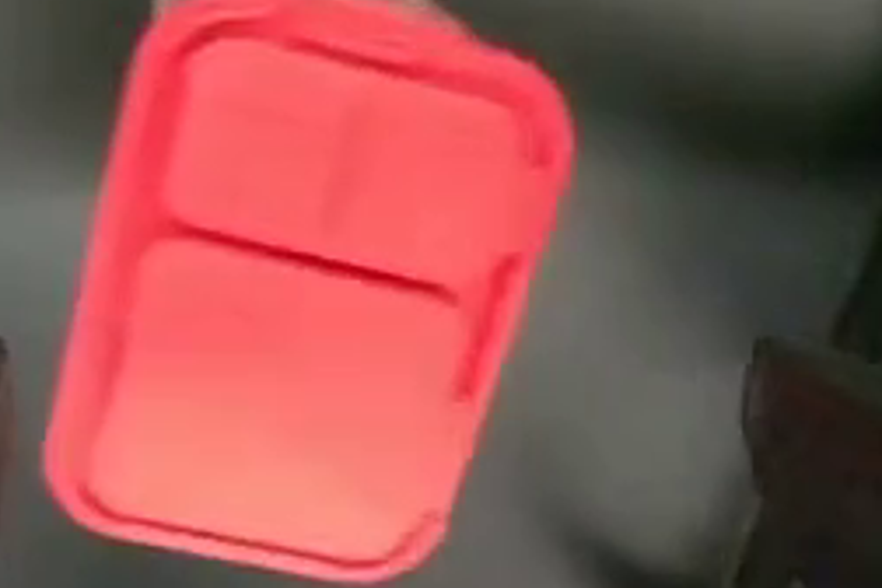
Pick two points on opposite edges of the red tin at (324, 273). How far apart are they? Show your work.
True span ≈ 4.7 cm
Edges: (95, 219), (521, 321)
Span in the image = √((521 − 95)² + (321 − 219)²) = 438 px
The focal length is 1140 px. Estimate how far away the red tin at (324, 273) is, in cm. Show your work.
Depth = focal length × true span ÷ span in the image = 1140 × 4.7 ÷ 438 = 12.2 cm
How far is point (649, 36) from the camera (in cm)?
19.6
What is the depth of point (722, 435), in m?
0.218
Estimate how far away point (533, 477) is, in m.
0.220
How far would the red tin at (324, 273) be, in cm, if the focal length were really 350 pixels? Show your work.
Depth = focal length × true span ÷ span in the image = 350 × 4.7 ÷ 438 = 3.8 cm
